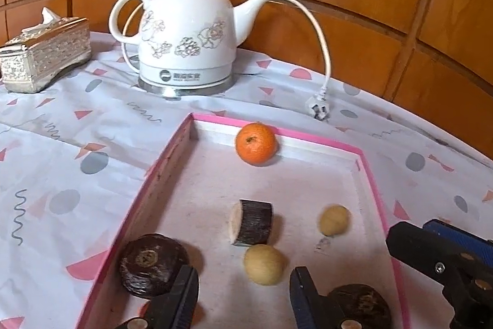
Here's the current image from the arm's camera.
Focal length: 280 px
**Question:** Looking at this photo, what's the depth of the silver tissue box at pixel x=56, y=46, in centimetres?
**Answer:** 34.7 cm

**Question:** What's the minimum gripper opening that fits around the orange at pixel x=256, y=143, in centimetres?
**Answer:** 3.9 cm

**Question:** I'd like the distance from the camera to the white kettle at pixel x=191, y=29. Answer in centimetres.
**Answer:** 30.0 cm

